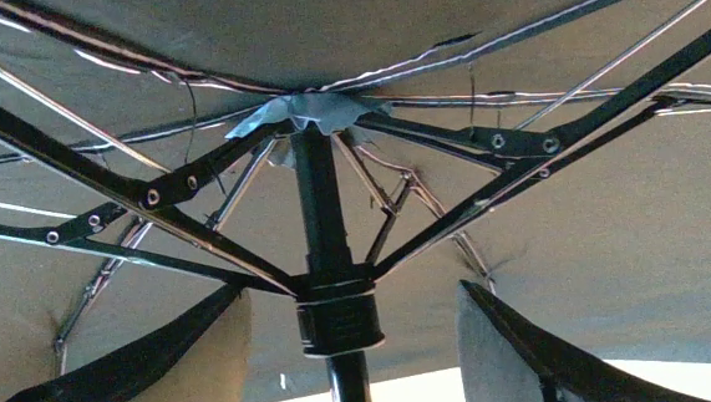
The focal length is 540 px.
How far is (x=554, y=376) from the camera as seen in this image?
80mm

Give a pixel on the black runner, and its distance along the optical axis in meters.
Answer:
(340, 317), 0.147 meters

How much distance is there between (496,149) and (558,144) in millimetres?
17

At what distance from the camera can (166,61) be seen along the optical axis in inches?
6.92

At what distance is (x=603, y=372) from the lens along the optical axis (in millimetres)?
83

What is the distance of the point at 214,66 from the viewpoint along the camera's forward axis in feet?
0.588

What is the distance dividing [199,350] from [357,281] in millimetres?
58

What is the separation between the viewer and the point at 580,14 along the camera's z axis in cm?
17.4

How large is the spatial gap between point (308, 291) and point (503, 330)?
62 millimetres

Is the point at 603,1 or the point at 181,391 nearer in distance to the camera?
the point at 181,391

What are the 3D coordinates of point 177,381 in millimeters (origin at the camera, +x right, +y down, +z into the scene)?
(-30, 31, 89)

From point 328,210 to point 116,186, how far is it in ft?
0.209

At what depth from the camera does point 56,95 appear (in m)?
0.185

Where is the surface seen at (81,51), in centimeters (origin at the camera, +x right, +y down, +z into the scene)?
(-8.6, -4.7, 16.9)

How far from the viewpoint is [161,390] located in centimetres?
8.2

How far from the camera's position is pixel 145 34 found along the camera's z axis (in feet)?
0.541

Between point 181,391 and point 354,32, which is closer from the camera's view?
point 181,391

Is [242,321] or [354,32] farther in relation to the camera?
[354,32]
